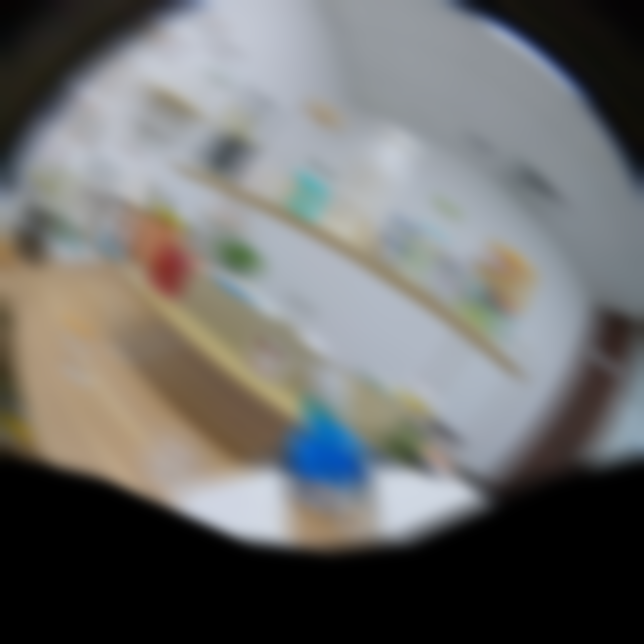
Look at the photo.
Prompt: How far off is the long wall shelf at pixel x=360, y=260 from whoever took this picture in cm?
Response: about 21 centimeters

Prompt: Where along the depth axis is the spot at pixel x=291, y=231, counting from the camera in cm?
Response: about 208 centimeters

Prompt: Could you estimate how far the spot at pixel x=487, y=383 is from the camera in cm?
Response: about 191 centimeters

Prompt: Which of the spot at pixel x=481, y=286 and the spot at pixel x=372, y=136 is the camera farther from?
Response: the spot at pixel x=372, y=136

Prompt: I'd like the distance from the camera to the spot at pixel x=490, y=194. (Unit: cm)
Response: about 165 centimeters

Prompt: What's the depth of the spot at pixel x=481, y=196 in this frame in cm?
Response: about 168 centimeters

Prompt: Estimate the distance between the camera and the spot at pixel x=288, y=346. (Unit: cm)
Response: about 26 centimeters

